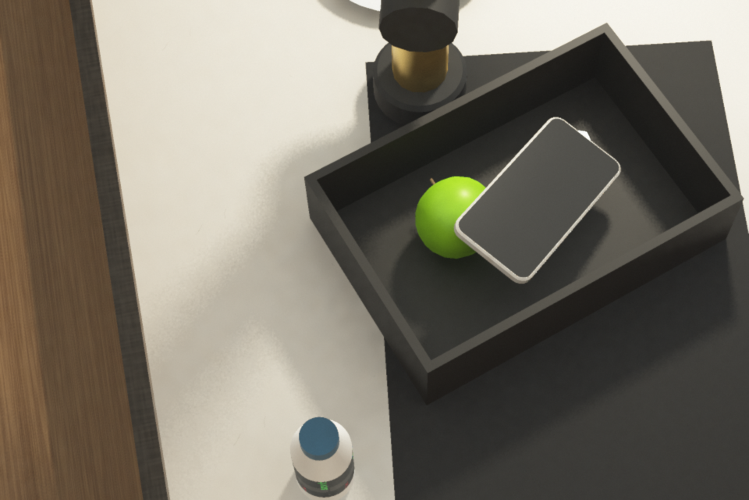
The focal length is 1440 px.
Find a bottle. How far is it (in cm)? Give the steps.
Pixel: (323, 459)
Endpoints: (293, 462), (352, 455)
Apparent size = sqrt((352 - 293)^2 + (462 - 455)^2) = 59 px
Actual size: about 4.6 cm
Depth = focal length * actual size / apparent size = 1440 * 4.6 / 59 = 112.3 cm
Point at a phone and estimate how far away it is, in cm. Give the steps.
Pixel: (537, 200)
Endpoints: (502, 169), (572, 229)
Apparent size = sqrt((572 - 502)^2 + (229 - 169)^2) = 92 px
Actual size: about 7.6 cm
Depth = focal length * actual size / apparent size = 1440 * 7.6 / 92 = 119.0 cm
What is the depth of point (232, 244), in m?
1.253
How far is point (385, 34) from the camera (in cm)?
117.8
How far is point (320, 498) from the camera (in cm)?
114.1
